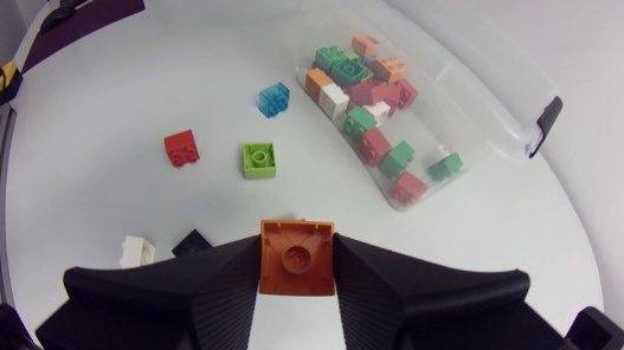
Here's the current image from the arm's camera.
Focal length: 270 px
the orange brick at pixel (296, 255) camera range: 10.4 centimetres
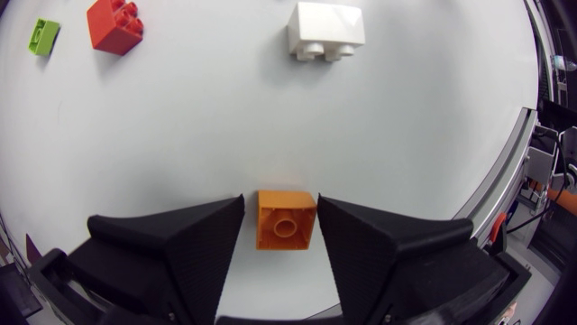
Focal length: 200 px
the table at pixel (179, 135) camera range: 11.2 centimetres
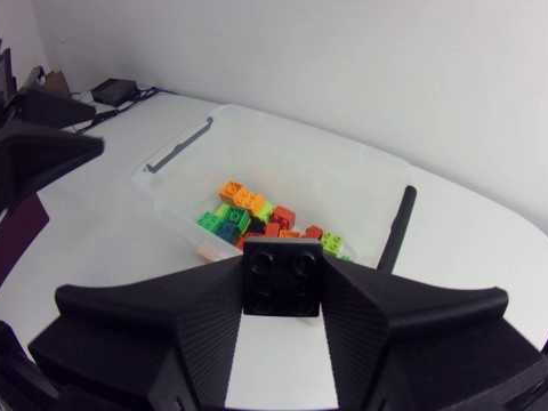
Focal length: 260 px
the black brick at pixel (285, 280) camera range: 9.8 centimetres
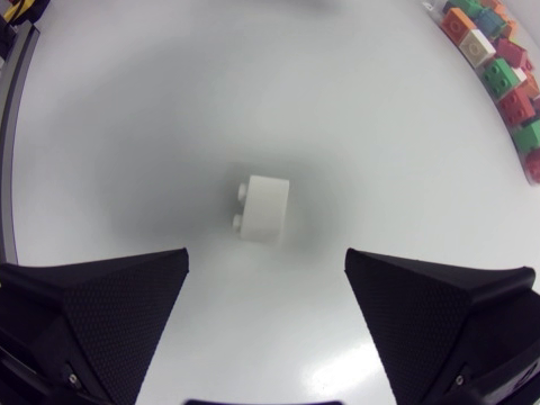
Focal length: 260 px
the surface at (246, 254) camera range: 14.5 centimetres
